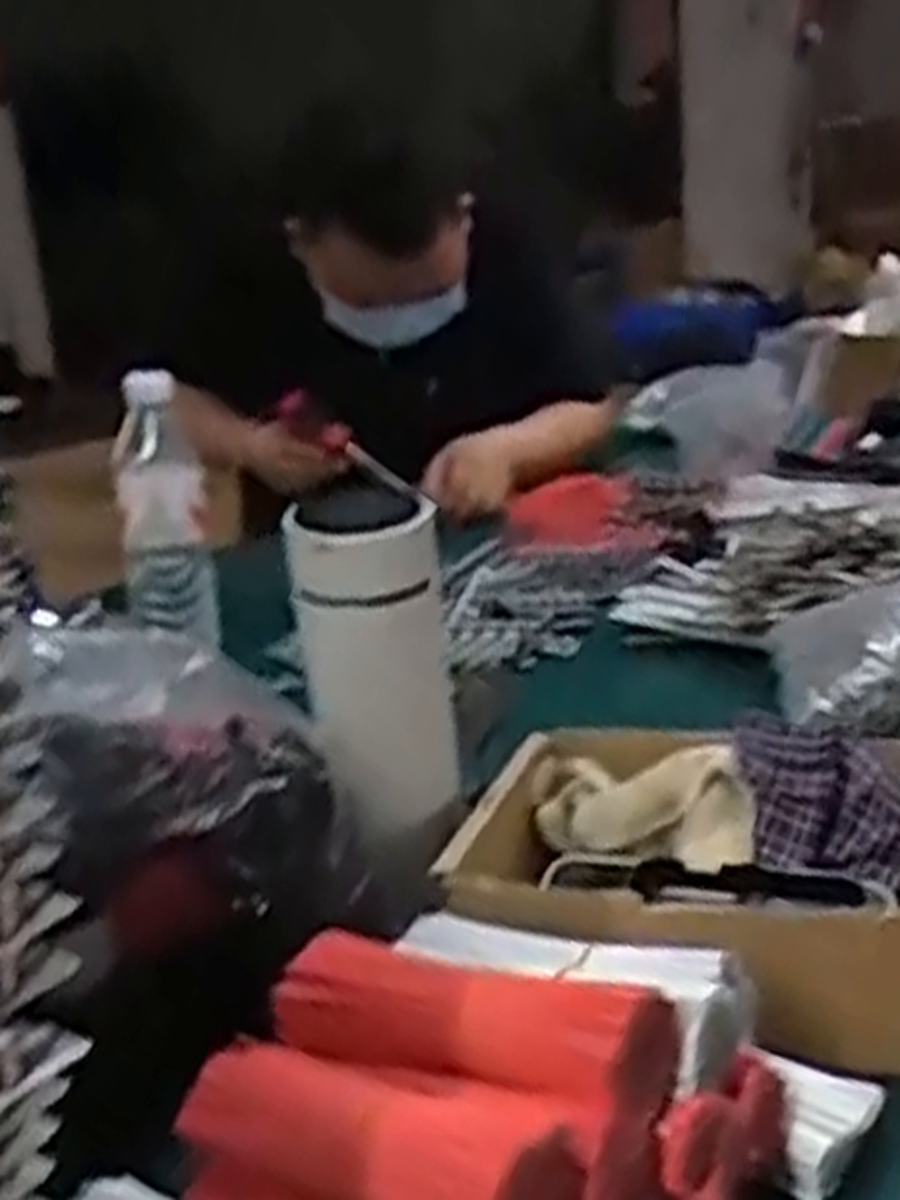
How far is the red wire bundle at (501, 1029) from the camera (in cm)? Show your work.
Endpoints: (278, 985), (677, 1062)
Actual size ~ 14.4 cm
Size in pixels = sqrt((677 - 278)**2 + (1062 - 985)**2) = 406 px
Focal length ~ 1540 px
Distance = focal length * actual size / size in pixels = 1540 * 14.4 / 406 = 54.6 cm
